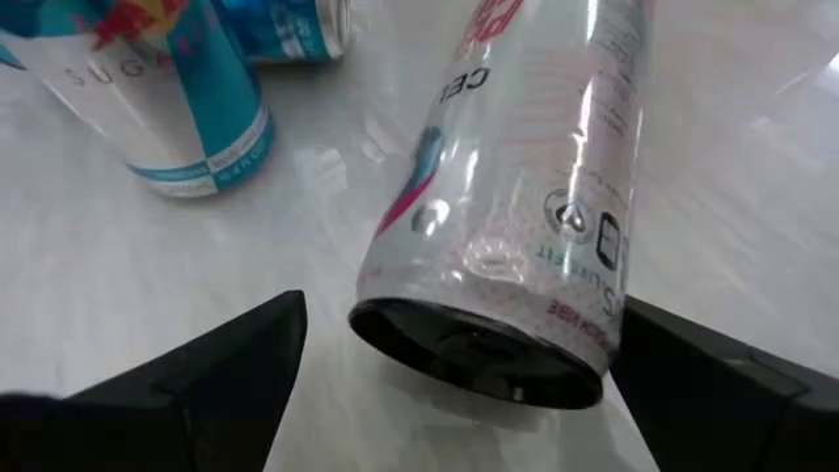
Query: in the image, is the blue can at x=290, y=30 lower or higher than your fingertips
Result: Higher.
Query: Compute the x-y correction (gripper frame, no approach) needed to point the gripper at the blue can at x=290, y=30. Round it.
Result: 6 centimetres to the left, then 7 centimetres up.
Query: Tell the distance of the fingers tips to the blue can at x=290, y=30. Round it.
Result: 12 centimetres.
